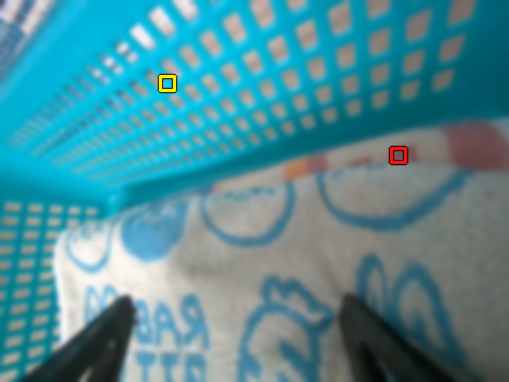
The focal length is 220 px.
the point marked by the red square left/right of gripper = Right
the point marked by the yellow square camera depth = 105 millimeters
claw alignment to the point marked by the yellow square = 33 millimeters to the left, 83 millimeters up
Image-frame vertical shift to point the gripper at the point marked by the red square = Up
